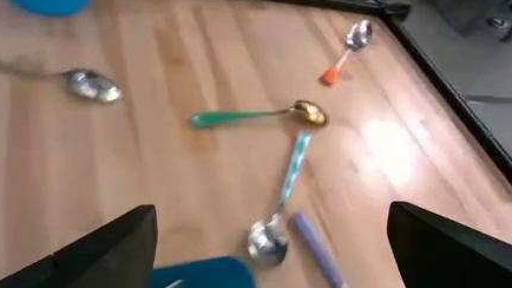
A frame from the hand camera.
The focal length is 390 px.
Measured against the claw, the shiny spoon at column 89, row 84 lies left.
The forward offset of the shiny spoon at column 89, row 84 from the gripper's fingertips along the gripper's axis is 328 mm.
